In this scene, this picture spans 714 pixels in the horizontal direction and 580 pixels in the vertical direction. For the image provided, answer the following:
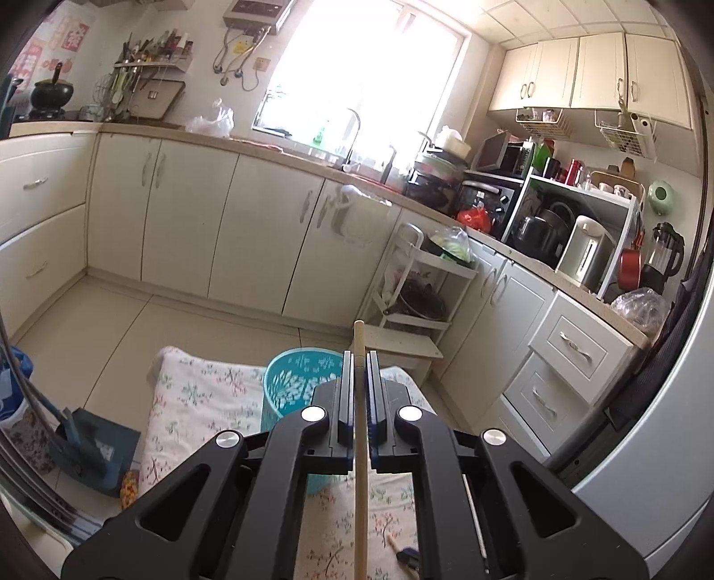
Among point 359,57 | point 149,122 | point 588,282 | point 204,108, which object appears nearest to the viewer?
point 588,282

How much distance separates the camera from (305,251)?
3.911ft

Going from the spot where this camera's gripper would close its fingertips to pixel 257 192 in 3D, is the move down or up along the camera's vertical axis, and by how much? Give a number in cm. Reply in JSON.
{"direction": "up", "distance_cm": 43.6}

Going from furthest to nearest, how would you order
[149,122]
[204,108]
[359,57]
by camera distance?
[359,57]
[204,108]
[149,122]

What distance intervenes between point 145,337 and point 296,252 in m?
0.764

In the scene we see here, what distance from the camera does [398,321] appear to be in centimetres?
116.1

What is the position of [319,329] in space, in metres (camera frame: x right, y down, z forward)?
(-0.186, 0.201, 1.410)

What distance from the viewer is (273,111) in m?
1.348

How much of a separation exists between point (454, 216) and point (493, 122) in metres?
0.826

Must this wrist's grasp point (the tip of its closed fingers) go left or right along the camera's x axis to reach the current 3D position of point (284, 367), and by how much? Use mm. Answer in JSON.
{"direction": "left", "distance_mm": 78}

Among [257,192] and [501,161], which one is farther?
[501,161]

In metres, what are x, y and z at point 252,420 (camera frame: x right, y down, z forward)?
(-0.152, 0.192, 0.354)

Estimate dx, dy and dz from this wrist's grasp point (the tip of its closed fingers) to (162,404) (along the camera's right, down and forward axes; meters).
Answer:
(-0.274, 0.128, 0.164)

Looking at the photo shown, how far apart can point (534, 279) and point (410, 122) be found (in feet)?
4.292

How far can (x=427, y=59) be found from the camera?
54.08 inches

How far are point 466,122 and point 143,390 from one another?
2296mm

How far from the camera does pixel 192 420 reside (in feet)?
0.987

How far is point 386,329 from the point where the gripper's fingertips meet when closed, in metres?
1.061

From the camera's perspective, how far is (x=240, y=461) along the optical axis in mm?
62

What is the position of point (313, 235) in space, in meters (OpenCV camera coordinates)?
(-0.181, -0.236, 1.168)

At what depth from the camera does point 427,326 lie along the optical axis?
1231mm

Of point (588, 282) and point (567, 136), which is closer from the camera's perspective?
point (588, 282)

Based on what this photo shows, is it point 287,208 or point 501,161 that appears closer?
point 287,208

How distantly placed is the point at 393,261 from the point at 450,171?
0.690 meters

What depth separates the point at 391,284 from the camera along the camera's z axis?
1216 millimetres

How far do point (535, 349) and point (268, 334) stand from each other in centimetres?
113.4

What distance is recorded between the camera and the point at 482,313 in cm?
111.6
